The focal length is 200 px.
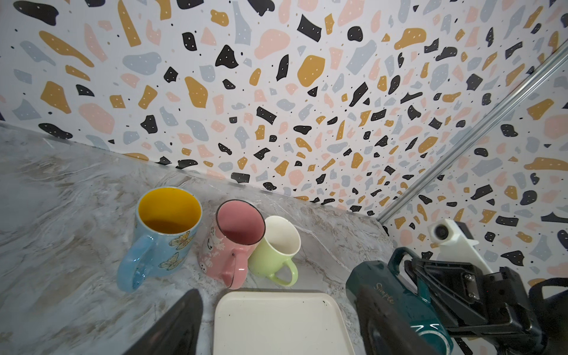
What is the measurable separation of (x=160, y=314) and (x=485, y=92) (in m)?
0.95

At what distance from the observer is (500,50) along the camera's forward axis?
0.52 meters

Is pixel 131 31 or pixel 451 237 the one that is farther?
pixel 131 31

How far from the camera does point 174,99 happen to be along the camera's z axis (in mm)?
425

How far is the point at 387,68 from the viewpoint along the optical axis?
48.7 centimetres

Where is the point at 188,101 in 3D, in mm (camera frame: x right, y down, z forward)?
(-202, -174, 434)

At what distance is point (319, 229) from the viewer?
62.0 centimetres

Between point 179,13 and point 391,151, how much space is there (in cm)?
65.9

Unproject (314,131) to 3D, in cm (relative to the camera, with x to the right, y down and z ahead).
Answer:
(9.4, -14.4, 55.7)

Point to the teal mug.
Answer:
[396, 304]

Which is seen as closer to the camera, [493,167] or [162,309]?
[162,309]

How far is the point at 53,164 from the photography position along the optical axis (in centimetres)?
36.6

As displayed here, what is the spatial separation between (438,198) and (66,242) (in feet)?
3.36

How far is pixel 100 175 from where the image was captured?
39.4 centimetres

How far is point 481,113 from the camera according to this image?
0.64 m

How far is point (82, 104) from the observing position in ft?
1.29

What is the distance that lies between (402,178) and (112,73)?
0.90 m

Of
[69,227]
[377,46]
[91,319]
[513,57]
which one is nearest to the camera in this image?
[91,319]
